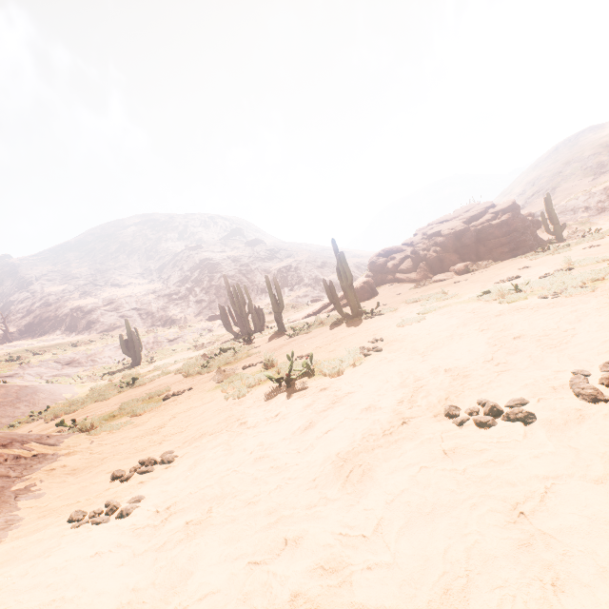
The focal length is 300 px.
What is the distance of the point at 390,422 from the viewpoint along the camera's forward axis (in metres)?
3.30

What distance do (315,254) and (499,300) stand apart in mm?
61266

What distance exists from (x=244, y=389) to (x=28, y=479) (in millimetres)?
3510

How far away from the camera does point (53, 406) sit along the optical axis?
15219 mm

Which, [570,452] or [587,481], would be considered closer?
[587,481]

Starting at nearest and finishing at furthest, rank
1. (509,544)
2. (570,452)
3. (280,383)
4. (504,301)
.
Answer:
(509,544) < (570,452) < (280,383) < (504,301)

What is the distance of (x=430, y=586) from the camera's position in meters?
1.51

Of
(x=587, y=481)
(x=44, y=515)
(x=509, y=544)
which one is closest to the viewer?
(x=509, y=544)

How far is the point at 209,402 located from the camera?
6.84 meters

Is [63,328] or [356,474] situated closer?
[356,474]

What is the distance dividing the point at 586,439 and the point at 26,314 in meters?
81.5

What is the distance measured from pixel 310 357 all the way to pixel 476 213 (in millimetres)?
22637

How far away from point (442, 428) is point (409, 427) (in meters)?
0.34

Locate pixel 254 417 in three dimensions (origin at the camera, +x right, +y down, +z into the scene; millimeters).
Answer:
(-801, 1808, 4883)

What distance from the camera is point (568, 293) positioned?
614 cm

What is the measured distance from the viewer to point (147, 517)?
2766 millimetres

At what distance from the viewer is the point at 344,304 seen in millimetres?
21969

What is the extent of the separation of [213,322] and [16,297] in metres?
56.9

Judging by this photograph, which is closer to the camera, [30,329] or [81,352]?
[81,352]

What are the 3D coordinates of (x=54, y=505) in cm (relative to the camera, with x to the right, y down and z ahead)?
(-285, 230, 347)

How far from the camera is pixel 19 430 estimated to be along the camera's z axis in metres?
11.7

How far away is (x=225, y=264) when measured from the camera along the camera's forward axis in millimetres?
64938

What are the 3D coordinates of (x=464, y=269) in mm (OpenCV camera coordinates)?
(9898, -2144, 18797)
